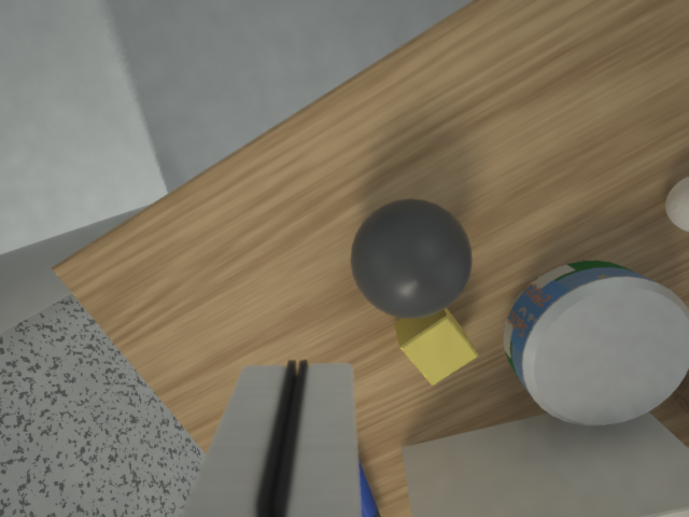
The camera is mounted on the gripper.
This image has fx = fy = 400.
Need depth of the ball at (411, 259) from the camera.
Options: 11 inches | 19 inches | 32 inches | 6 inches
6 inches

So how far away from us is point (16, 515) in this picture?
Options: 17 inches | 33 inches
17 inches

distance from camera to point (129, 376)?
Options: 49 inches | 14 inches | 27 inches
27 inches

How far is the can at (598, 343) from where the picture was taken?
Options: 2 inches | 4 inches | 8 inches
8 inches

Estimate, in the real 3D scene, the distance from the can at (598, 343) to the ball at (411, 259).
Options: 9 inches | 4 inches
4 inches

Need the farther of point (78, 26) and the block at (435, 345) from the camera.
Options: point (78, 26) | the block at (435, 345)
point (78, 26)

Could you estimate how far point (23, 415) is from the camera?
Options: 9 inches | 20 inches
20 inches

Point (472, 233) — depth?
Options: 17 inches | 4 inches | 36 inches | 8 inches
8 inches

